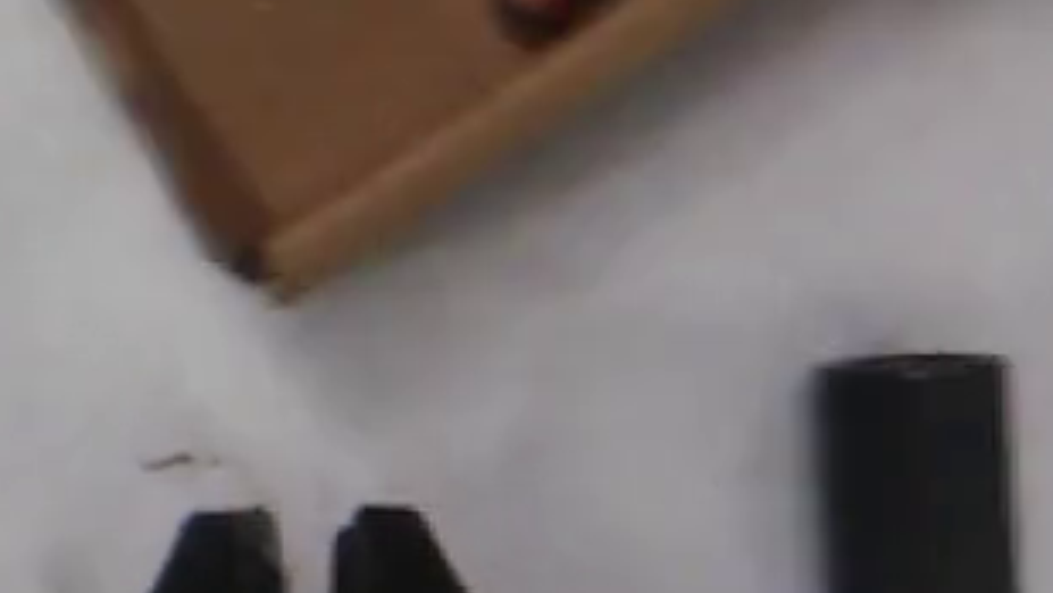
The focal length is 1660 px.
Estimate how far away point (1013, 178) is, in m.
0.178
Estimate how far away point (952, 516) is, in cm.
16.4
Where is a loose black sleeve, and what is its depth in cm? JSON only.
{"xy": [921, 533], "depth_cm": 16.4}
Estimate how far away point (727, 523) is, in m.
0.178
